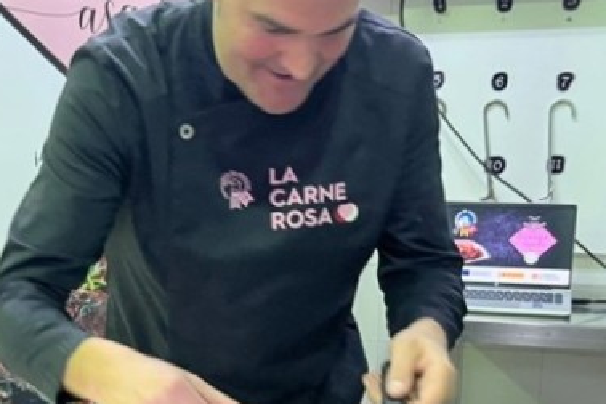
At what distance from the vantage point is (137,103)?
158 centimetres

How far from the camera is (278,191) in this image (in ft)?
5.43

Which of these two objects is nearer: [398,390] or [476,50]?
[398,390]

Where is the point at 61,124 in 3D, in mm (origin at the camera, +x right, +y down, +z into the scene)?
(-398, -129, 1541)

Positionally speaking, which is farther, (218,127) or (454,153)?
(454,153)

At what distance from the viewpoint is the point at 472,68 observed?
3092 mm

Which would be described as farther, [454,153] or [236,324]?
[454,153]

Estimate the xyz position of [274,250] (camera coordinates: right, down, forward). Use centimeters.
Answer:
(-5, 9, 166)

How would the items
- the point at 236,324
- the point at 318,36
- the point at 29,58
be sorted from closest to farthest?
the point at 318,36 < the point at 236,324 < the point at 29,58

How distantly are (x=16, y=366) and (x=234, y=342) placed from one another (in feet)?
1.47

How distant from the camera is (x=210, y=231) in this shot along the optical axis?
1627mm

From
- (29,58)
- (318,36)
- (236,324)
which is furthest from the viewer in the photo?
(29,58)

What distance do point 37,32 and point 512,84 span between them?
1.46 meters

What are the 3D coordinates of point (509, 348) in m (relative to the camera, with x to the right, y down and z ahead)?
(0.67, 0.49, 3.19)

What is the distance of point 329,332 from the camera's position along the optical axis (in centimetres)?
179

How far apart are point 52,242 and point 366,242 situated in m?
0.58

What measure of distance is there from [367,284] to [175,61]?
1.53m

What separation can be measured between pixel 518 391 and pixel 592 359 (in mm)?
256

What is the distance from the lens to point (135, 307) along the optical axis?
5.67ft

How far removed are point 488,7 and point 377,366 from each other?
1.16 metres

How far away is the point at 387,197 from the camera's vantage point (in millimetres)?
1752

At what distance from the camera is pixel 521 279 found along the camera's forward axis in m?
2.76

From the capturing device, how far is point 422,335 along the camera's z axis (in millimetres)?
1576
